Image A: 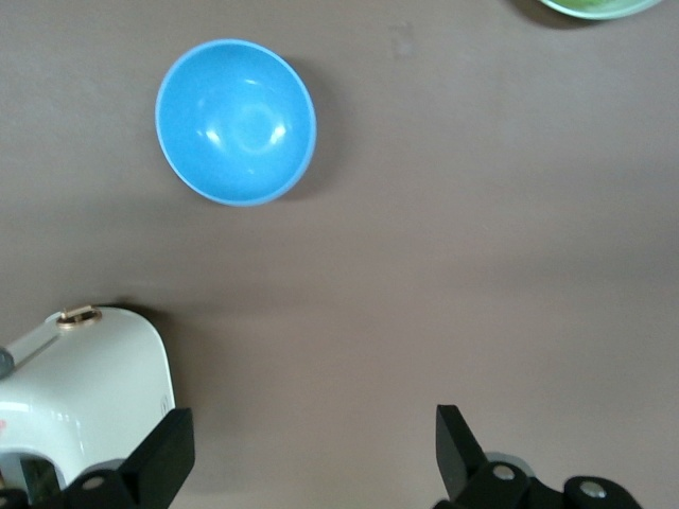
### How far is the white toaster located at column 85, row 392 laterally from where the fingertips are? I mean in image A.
Left by 19.9 centimetres.

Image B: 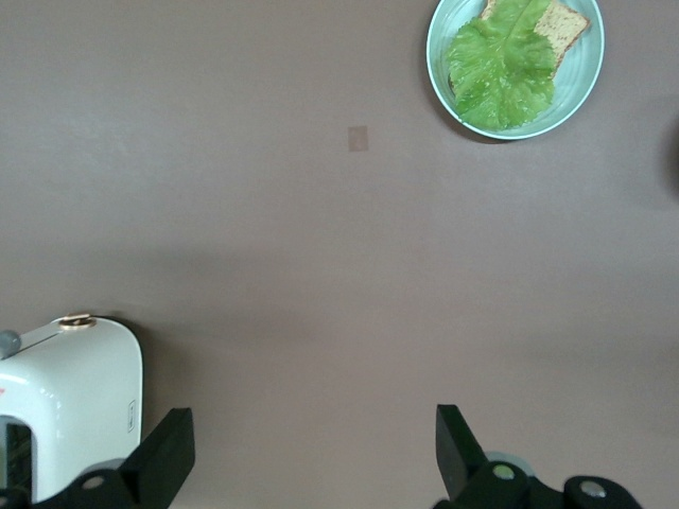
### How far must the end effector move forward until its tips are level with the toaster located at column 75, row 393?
Around 24.5 centimetres.

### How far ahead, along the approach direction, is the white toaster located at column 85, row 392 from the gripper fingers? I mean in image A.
Around 16.1 centimetres.

